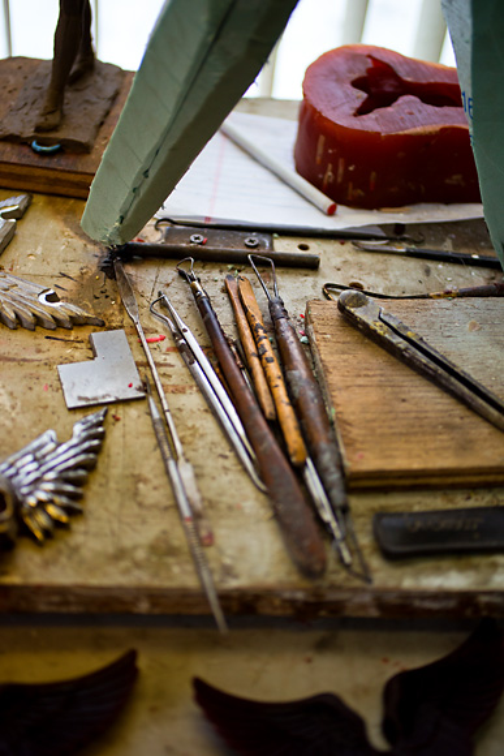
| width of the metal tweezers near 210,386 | 0.01 m |
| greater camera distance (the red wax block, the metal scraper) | the red wax block |
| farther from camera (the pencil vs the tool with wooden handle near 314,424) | the pencil |
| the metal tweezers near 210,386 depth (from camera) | 0.49 m |
